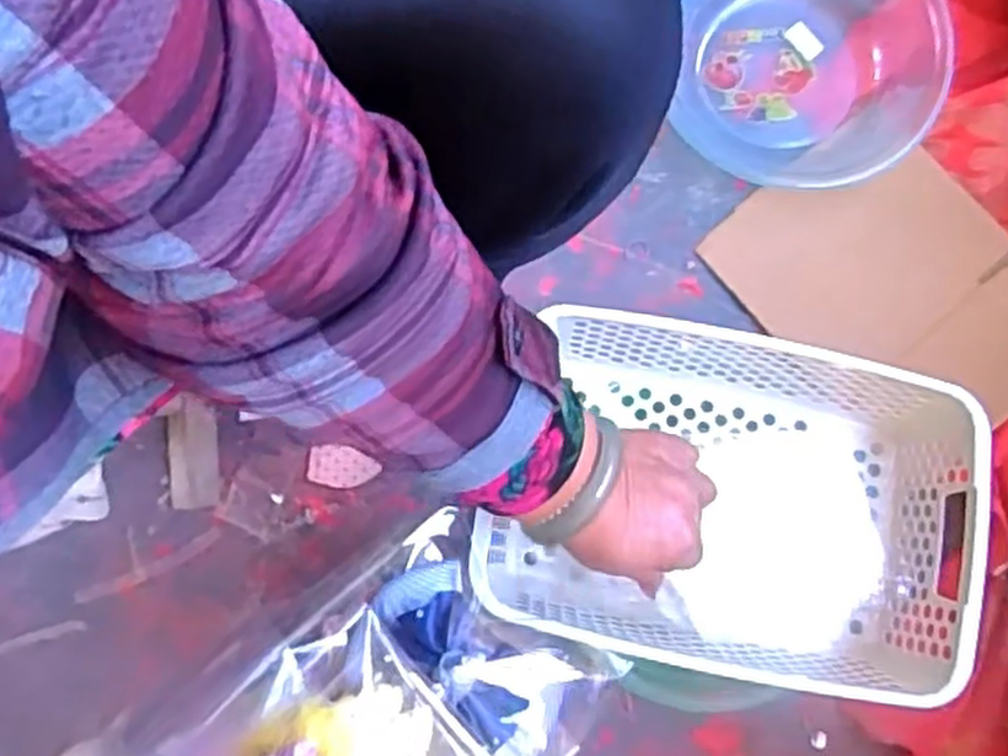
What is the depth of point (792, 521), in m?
0.538
